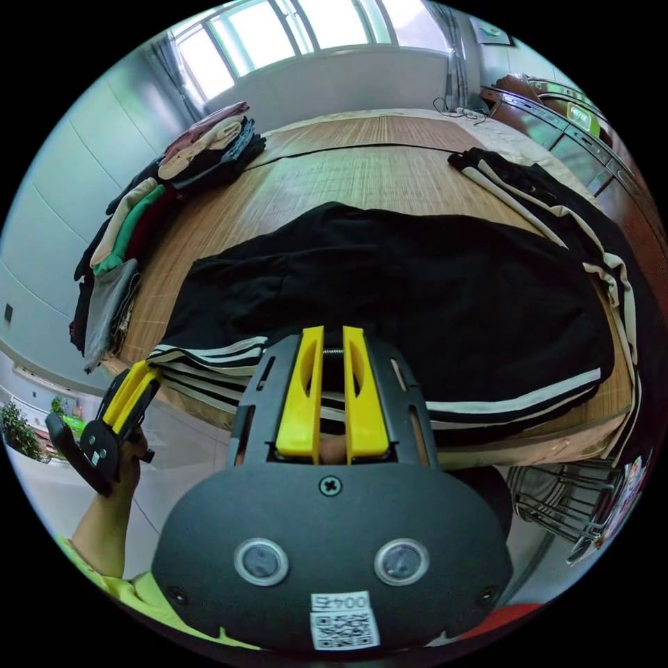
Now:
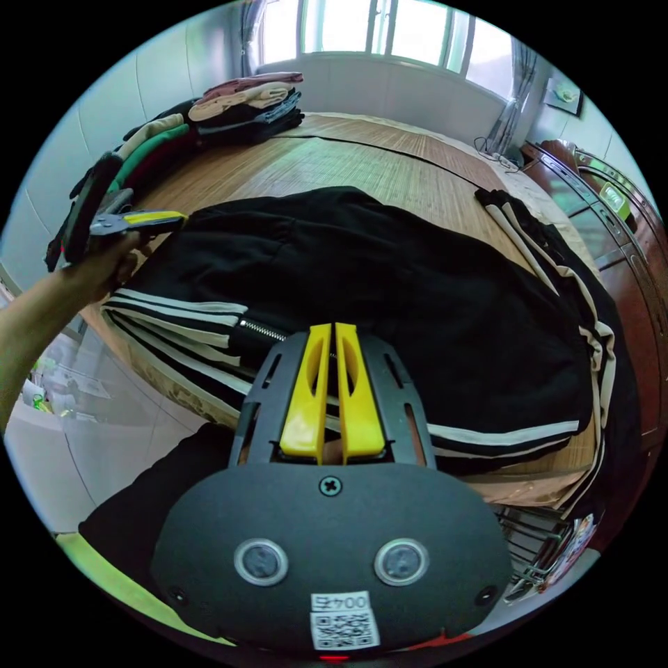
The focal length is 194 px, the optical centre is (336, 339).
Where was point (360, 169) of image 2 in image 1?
[332, 178]
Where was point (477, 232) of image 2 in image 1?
[459, 202]
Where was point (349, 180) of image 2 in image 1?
[325, 193]
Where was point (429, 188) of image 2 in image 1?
[402, 173]
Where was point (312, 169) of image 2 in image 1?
[289, 193]
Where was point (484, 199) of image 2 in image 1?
[459, 163]
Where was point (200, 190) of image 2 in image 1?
[198, 243]
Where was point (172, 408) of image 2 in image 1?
[227, 437]
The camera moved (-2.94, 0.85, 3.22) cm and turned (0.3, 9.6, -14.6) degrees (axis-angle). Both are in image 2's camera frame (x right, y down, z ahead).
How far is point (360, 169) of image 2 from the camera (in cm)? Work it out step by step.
Match in image 1: (332, 178)
Lens distortion: too large to triangulate
Estimated depth ≈ 34.9 cm
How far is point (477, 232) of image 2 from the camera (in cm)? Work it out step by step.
Match in image 1: (459, 202)
Lens distortion: too large to triangulate
Estimated depth ≈ 29.0 cm
